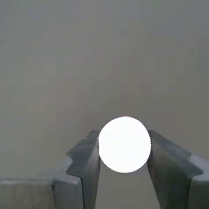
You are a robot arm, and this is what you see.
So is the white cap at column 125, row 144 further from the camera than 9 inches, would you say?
No
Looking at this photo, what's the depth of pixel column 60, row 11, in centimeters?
Its depth is about 20 centimeters.
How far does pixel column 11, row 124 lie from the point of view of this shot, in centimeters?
Around 19 centimeters.
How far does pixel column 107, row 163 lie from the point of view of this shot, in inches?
That's 4 inches.
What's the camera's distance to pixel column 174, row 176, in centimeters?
Approximately 7 centimeters.
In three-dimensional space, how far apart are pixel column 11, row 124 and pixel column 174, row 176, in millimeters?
About 173 millimeters.
